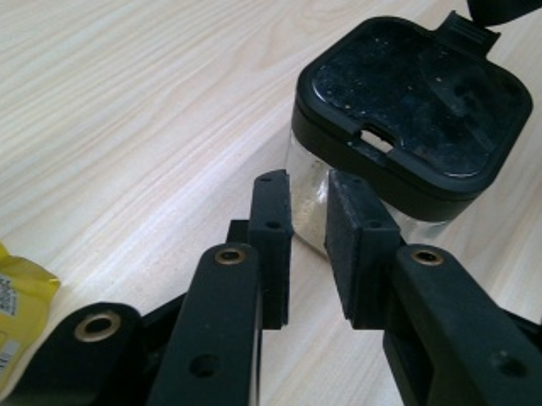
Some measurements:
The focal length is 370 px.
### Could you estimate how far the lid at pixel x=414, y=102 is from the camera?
12.6 cm

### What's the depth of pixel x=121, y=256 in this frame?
18.2 cm

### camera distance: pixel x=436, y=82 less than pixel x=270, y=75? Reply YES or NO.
YES

